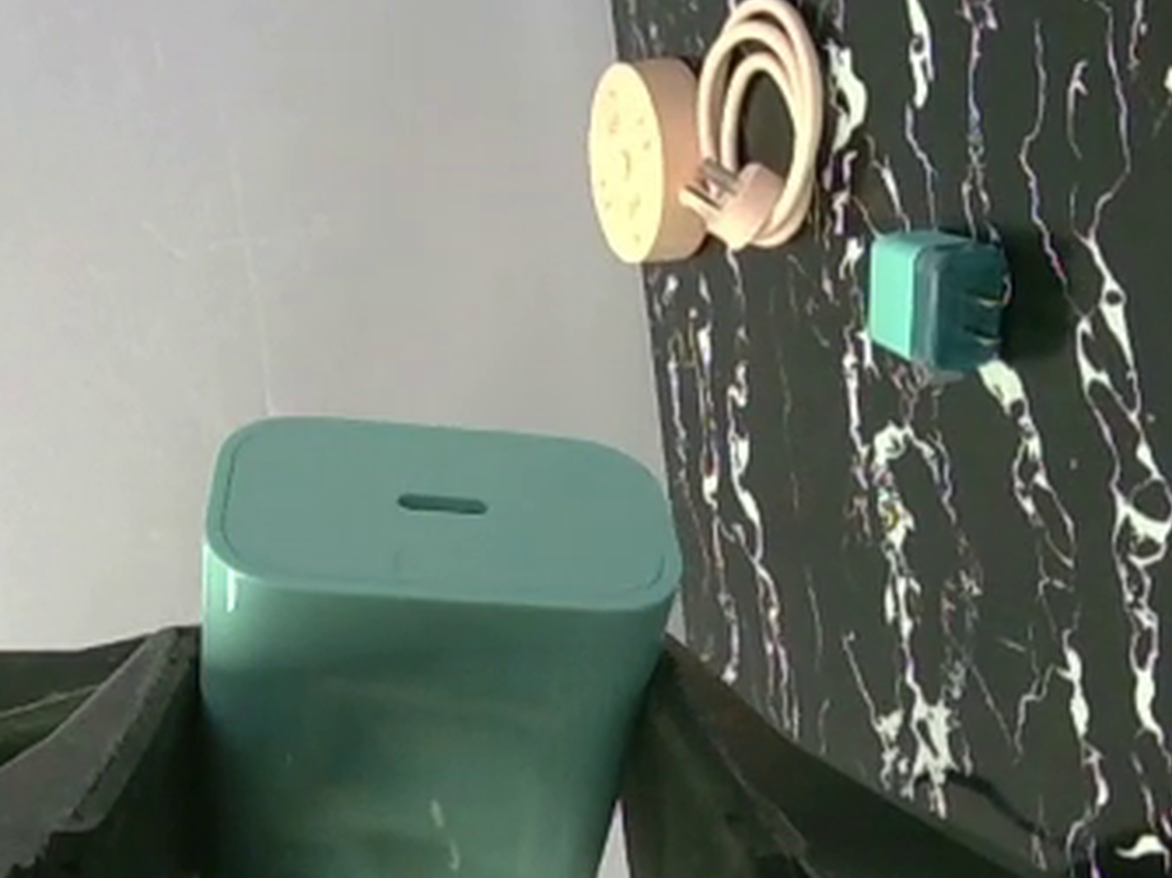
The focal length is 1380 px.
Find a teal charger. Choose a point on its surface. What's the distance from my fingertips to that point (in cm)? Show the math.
Where the fingertips would meet: at (420, 665), depth ~ 14.9 cm
Teal charger: at (432, 666), depth ~ 11.7 cm
Ahead = object depth - fingertip depth = 11.7 - 14.9 = -3.2 cm
Right of the fingertips ~ 0.1 cm
Down from the fingertips ~ -0.4 cm
Total distance = sqrt(ahead**2 + right**2 + down**2) = sqrt((-3.2)**2 + 0.1**2 + (-0.4)**2) = 3.2 cm
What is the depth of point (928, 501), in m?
0.523
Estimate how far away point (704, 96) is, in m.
0.627
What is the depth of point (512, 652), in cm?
11.6
